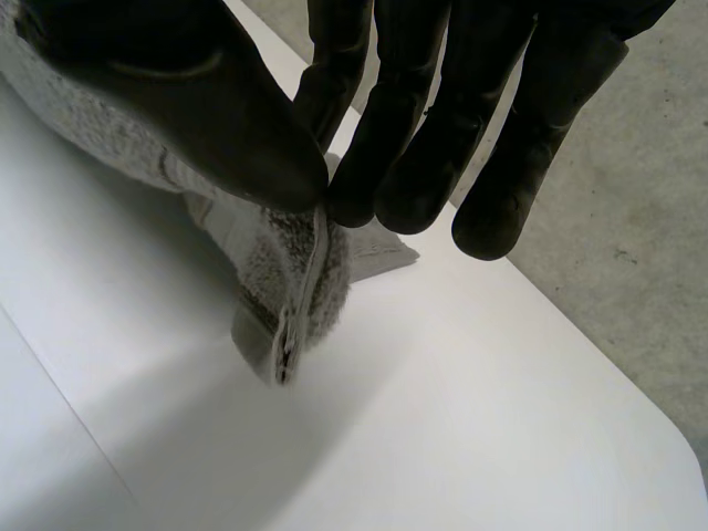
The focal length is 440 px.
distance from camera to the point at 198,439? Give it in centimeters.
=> ~20.7 centimeters
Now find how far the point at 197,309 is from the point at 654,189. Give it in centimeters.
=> ~52.5 centimeters
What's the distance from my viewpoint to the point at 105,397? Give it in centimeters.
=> ~19.6 centimeters
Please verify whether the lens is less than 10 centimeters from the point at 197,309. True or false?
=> False
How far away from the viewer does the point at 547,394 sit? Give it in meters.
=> ~0.420 meters
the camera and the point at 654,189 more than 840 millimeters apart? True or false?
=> False
